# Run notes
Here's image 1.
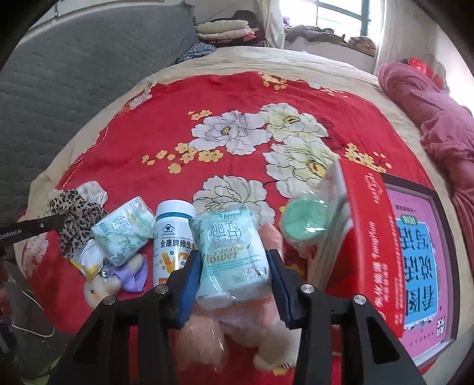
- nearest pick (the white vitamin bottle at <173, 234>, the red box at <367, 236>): The red box.
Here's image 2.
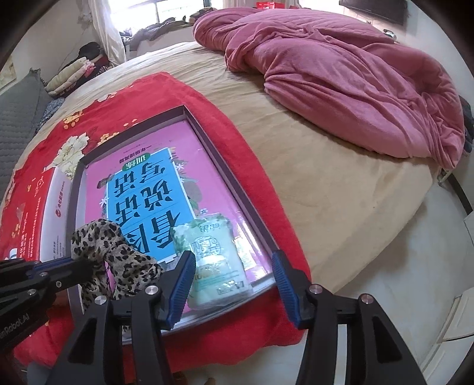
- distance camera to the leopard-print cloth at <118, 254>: 122 mm.
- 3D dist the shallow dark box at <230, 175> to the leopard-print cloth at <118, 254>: 129 mm.
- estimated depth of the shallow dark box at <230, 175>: 182 mm.
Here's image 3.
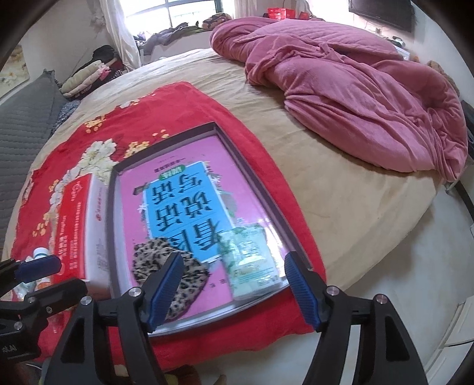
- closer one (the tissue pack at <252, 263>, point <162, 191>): The tissue pack at <252, 263>.
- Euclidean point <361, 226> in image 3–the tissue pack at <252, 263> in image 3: 178 mm.
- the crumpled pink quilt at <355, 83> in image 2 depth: 213 mm.
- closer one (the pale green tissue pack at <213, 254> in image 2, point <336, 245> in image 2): The pale green tissue pack at <213, 254> in image 2.
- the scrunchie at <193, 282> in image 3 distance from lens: 182 mm.
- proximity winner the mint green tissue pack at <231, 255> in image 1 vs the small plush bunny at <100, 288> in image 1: The mint green tissue pack.
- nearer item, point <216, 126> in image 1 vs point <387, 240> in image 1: Point <387, 240> in image 1.
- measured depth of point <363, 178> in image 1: 145 mm.
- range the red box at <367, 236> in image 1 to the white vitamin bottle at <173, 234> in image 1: 174 mm.
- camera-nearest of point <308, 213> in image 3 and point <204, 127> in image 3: Point <308, 213> in image 3.
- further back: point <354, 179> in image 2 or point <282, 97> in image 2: Point <282, 97> in image 2.
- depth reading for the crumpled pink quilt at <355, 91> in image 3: 241 mm.
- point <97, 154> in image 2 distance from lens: 248 mm.
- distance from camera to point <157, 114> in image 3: 437 mm.
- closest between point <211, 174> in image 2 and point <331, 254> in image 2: Point <331, 254> in image 2.
